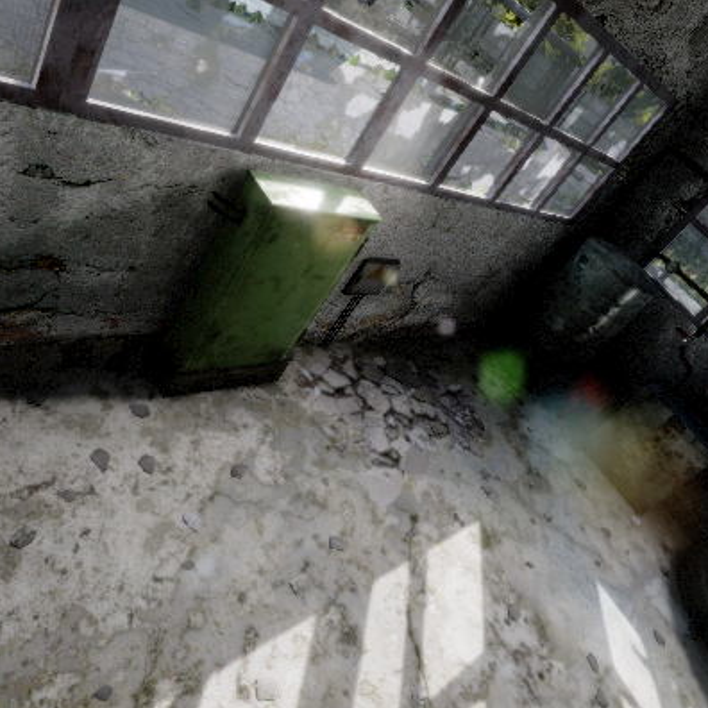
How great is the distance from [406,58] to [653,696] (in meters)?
7.39

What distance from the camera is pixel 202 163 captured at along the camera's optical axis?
462 cm

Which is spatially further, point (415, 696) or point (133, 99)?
point (133, 99)

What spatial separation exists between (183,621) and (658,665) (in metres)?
5.76

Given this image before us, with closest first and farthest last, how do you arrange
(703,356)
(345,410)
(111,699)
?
(111,699) → (345,410) → (703,356)

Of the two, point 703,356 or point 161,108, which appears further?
point 161,108

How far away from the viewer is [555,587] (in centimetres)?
703

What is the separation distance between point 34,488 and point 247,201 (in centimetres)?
281

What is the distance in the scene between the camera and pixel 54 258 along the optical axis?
4.67 meters

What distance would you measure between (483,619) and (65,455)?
4343 mm

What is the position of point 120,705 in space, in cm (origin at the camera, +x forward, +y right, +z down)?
(422, -150, 228)

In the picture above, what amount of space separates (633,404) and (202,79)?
11.0 metres

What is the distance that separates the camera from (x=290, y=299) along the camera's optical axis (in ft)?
19.4

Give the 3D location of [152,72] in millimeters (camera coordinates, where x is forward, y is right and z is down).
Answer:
(11423, -3974, -5692)

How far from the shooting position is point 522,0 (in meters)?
46.5

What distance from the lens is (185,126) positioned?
4.32 meters

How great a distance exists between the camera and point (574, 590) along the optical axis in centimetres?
716

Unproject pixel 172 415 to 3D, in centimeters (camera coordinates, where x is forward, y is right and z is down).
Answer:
(597, -175, 56)

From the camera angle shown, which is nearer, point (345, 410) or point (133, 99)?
point (345, 410)

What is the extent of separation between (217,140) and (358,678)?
459cm

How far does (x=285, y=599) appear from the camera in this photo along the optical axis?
5.27 metres

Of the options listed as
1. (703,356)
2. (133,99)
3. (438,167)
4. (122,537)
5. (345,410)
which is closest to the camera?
(122,537)

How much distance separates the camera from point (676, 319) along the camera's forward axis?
9230 millimetres
